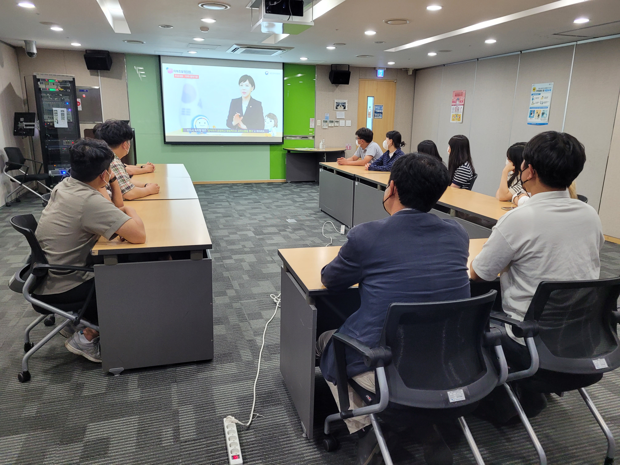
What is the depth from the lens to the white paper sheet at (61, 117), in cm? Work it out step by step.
Edges: (60, 107), (60, 127)
Physical size across the view ≈ 33.6 cm
Apparent size = 127 - 107 = 20 px
Focal length ≈ 470 px
Depth = focal length * physical size / apparent size = 470 * 33.6 / 20 = 789.6 cm
